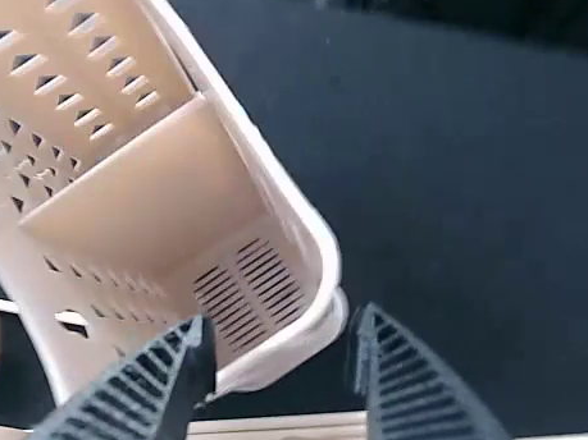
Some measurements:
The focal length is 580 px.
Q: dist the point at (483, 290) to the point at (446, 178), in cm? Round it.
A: Around 7 centimeters, point to point.
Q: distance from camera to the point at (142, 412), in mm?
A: Roughly 92 millimeters.
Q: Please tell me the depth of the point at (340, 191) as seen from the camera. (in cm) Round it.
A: Looks like 35 centimeters.
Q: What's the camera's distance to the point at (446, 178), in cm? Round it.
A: 35 centimeters or so.
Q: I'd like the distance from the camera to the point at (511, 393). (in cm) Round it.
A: 28 centimeters or so.
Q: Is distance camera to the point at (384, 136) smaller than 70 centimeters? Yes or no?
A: Yes
